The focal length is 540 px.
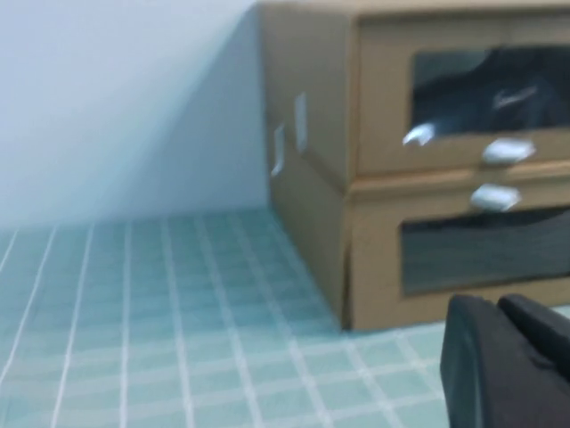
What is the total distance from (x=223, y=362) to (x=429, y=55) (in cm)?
29.5

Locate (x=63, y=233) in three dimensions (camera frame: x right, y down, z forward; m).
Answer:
(-0.276, 0.015, 0.695)

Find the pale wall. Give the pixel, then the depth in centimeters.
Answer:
[117, 99], 67.6 centimeters

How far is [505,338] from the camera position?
0.094 m

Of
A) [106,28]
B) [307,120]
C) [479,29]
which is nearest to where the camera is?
[479,29]

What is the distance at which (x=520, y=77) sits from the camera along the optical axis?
429 millimetres

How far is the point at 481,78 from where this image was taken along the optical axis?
424 mm

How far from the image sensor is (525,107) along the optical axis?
17.28 inches

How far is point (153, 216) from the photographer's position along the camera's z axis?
0.742 meters

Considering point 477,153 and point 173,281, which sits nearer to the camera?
point 477,153

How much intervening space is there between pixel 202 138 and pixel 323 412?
0.428m

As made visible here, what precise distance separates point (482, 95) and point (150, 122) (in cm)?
42.3

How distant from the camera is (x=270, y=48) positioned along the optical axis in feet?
2.067

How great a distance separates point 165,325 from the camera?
0.508 m

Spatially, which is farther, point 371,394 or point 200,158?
point 200,158

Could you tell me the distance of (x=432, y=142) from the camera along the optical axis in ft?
1.419

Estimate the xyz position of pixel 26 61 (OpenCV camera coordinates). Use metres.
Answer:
(-0.296, -0.186, 0.636)

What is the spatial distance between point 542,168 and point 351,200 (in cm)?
16.5
